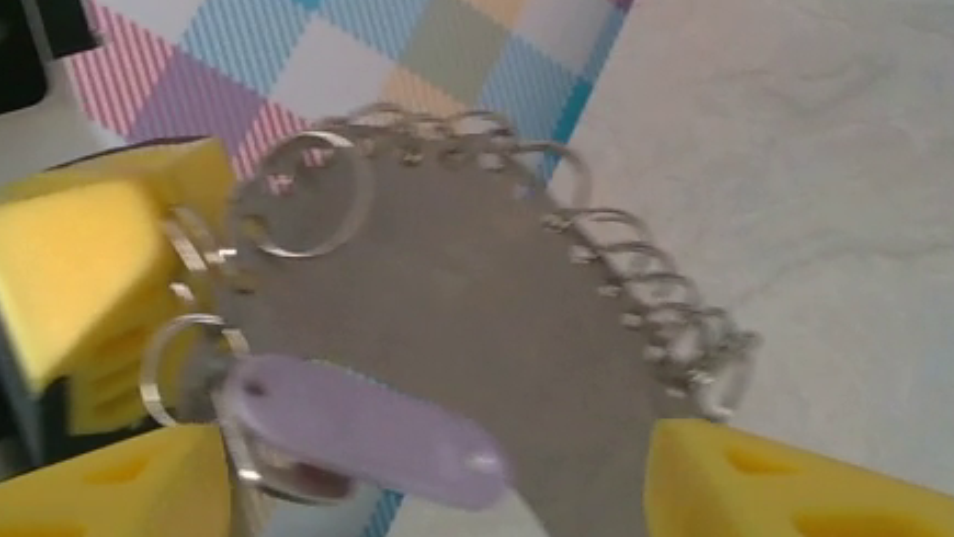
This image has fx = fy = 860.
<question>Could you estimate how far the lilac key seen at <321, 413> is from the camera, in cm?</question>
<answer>~12.9 cm</answer>
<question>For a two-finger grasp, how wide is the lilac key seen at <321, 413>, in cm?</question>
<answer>~1.5 cm</answer>
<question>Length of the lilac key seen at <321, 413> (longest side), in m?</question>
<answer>~0.045 m</answer>
